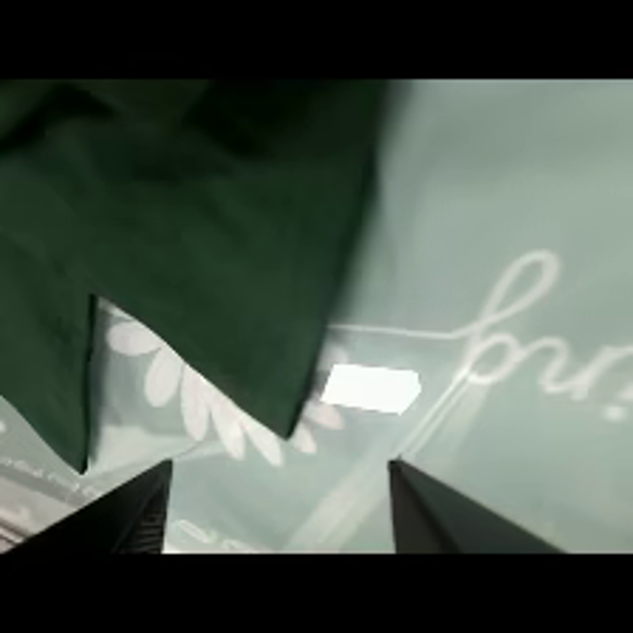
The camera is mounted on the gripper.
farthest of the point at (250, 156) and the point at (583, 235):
the point at (250, 156)
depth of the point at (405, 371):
197 mm
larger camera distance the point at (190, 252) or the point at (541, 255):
the point at (190, 252)
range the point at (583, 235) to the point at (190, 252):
126 mm
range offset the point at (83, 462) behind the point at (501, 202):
220 mm
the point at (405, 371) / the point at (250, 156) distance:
79 mm
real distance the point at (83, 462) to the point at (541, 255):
294 mm
